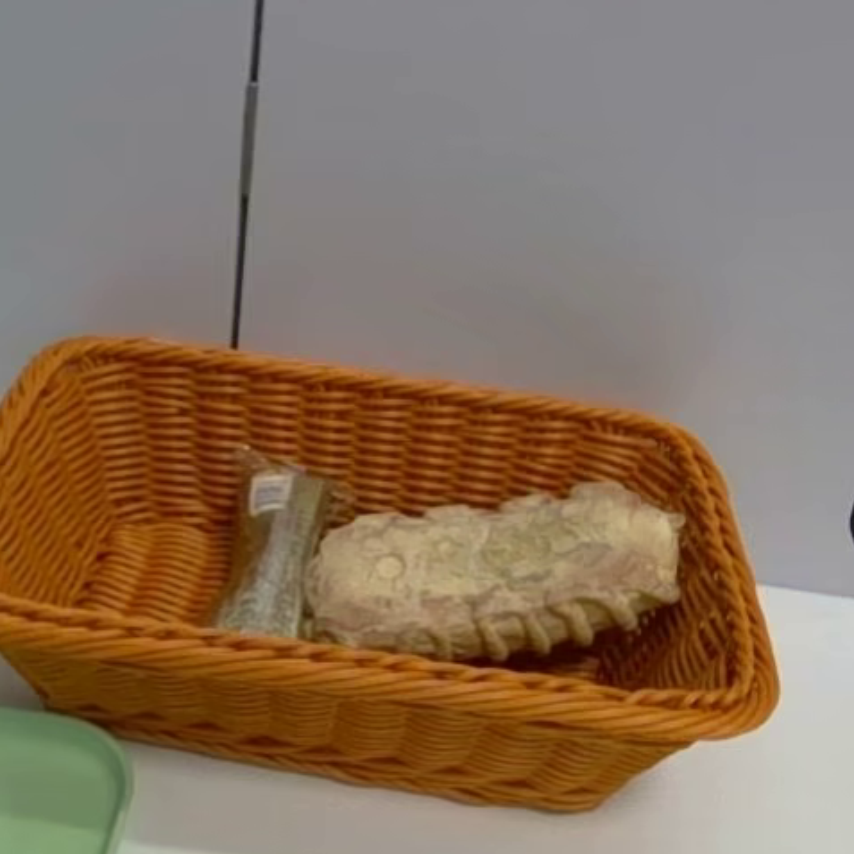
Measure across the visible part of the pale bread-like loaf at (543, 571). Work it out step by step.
Actual span ≈ 14.3 cm
Opposite edges: (309, 605), (678, 552)
Span in pixels = sqrt((678 - 309)^2 + (605 - 552)^2) = 373 px
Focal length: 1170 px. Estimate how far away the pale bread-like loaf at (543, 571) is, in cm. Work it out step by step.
Depth = focal length * actual span / span in pixels = 1170 * 14.3 / 373 = 44.9 cm
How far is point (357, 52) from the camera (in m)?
0.44
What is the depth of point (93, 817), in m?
0.42
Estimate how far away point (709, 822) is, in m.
0.45
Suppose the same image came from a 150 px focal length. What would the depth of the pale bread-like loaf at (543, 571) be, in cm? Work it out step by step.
Depth = focal length * actual span / span in pixels = 150 * 14.3 / 373 = 5.8 cm
